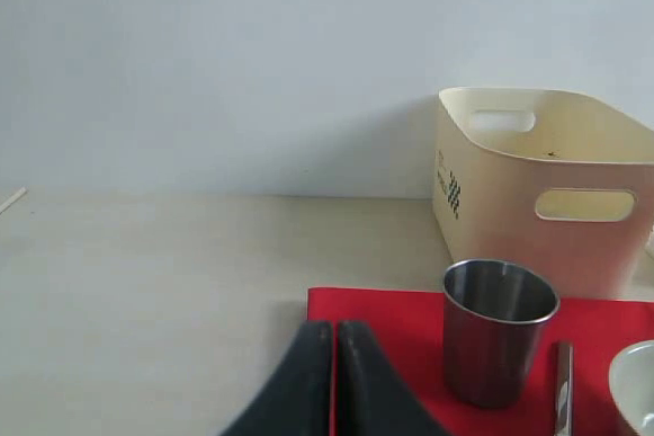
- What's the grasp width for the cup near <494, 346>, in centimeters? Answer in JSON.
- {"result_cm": 6.4}
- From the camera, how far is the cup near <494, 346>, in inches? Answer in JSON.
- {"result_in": 14.0}
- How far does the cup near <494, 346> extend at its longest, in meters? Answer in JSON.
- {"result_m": 0.103}
